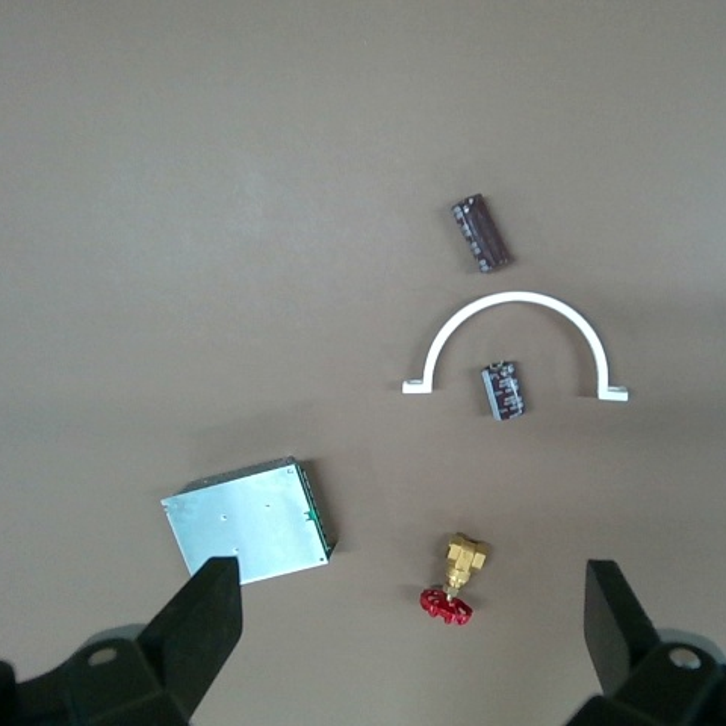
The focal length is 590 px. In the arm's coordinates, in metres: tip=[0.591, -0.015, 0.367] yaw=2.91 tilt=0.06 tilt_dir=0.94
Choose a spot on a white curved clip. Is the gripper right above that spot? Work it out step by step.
White curved clip: pixel (607, 392)
Going straight down, the gripper lands at: (448, 377)
Offset right in the picture ~ 0.138 m
Offset up in the picture ~ -0.012 m
Picture right, in the arm's axes = (cos(yaw), sin(yaw)) = (cos(2.91), sin(2.91)) = (-0.973, 0.230)
Picture up, in the arm's axes = (-sin(yaw), cos(yaw)) = (-0.230, -0.973)
Move = offset right * picture right + offset up * picture up = 0.138 * (-0.973, 0.230) + (-0.012) * (-0.230, -0.973) = (-0.132, 0.043) m
Goal = tip + move = (0.591, -0.015) + (-0.132, 0.043) = (0.459, 0.028) m
Distance to move = sqrt((-0.132)**2 + 0.043**2) = 0.139 m
Lined up (within 0.02 m)? 0.139 >= 0.02, so no
